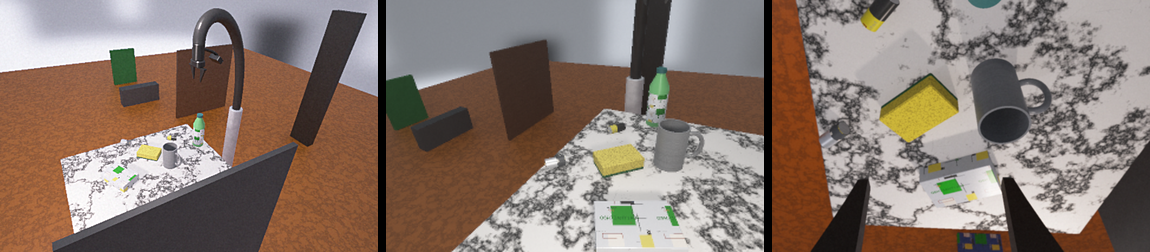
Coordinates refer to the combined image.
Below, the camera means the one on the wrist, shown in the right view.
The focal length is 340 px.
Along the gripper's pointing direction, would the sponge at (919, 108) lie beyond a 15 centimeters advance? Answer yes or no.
Yes.
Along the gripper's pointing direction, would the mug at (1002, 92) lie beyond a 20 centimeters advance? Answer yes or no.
Yes.
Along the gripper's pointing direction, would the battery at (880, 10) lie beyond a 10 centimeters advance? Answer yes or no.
Yes.
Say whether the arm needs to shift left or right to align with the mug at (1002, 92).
right
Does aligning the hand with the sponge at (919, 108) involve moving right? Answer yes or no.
No.
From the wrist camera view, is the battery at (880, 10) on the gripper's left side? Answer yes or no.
Yes.
